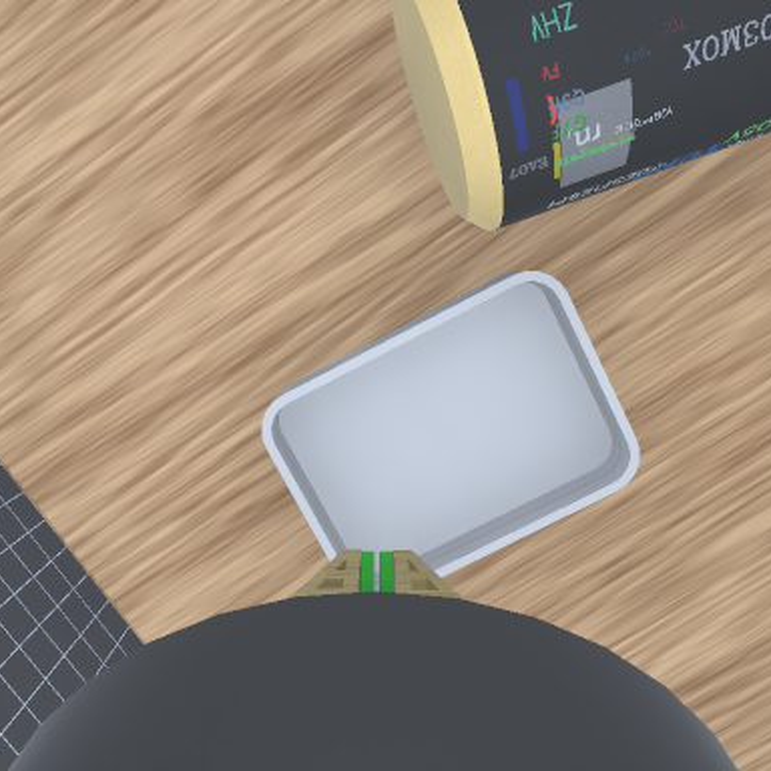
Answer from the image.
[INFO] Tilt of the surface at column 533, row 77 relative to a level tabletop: 16°
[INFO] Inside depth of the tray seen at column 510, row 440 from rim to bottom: 1.2 cm
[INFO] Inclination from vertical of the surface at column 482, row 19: 81°
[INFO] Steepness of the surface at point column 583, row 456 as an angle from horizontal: 0°
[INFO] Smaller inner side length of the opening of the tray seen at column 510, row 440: 5.0 cm
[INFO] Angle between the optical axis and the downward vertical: 9°
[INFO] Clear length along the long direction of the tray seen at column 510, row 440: 7.0 cm
